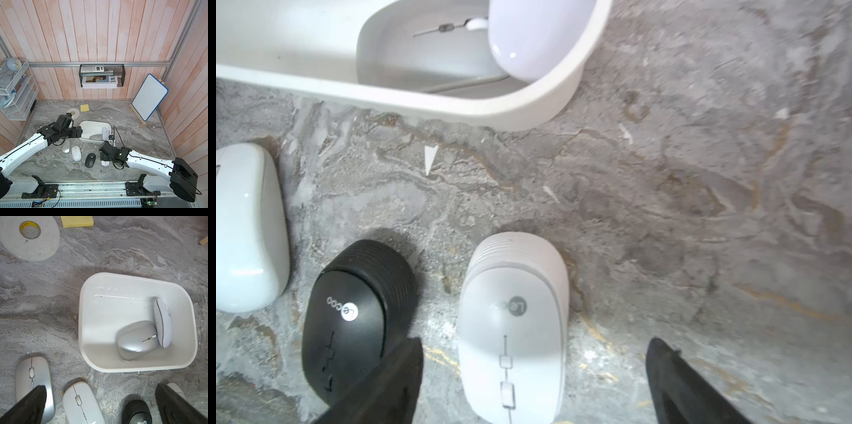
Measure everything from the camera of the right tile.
**In this wrist-cam shot, is the white ridge-backed plastic mouse at pixel (514, 295) on the left or the right side of the fingers?**
left

**What advance is still needed to bring the fingertips level with the white ridge-backed plastic mouse at pixel (514, 295)?**
3.9 centimeters

